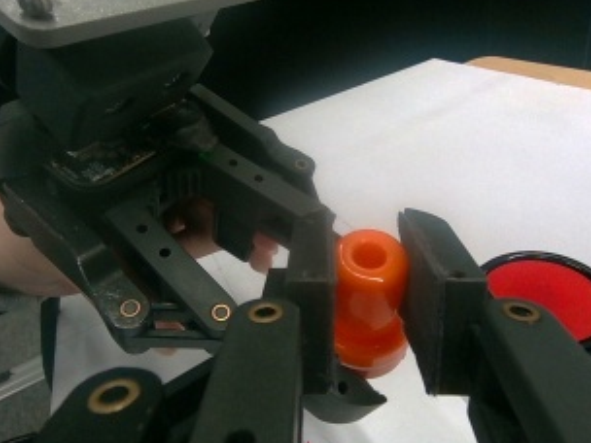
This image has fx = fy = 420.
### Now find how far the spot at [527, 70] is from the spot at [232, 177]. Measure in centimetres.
51.5

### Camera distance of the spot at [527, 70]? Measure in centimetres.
50.9

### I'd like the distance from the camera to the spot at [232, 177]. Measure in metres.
0.139

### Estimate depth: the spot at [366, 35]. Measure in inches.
28.4

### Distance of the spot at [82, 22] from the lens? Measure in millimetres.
86

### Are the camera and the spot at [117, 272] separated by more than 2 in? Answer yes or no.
Yes

